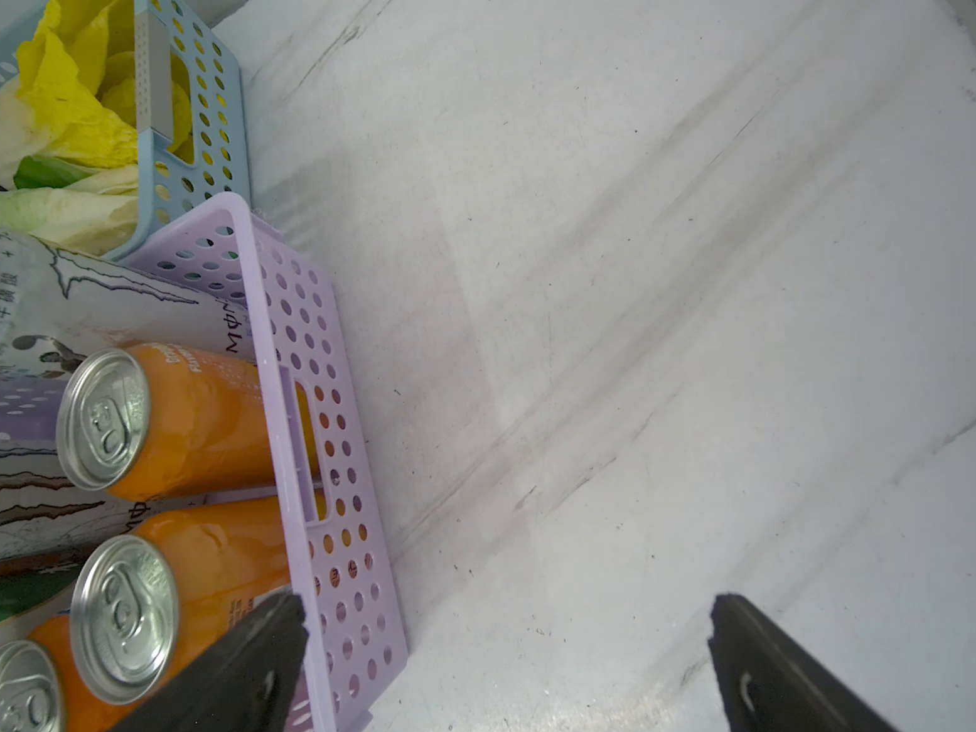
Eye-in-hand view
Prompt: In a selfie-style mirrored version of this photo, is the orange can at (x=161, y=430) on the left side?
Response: no

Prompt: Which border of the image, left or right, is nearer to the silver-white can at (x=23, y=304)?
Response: left

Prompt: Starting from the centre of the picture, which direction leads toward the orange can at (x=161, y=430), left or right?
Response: left

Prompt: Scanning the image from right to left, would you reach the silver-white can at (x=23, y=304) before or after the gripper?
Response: after

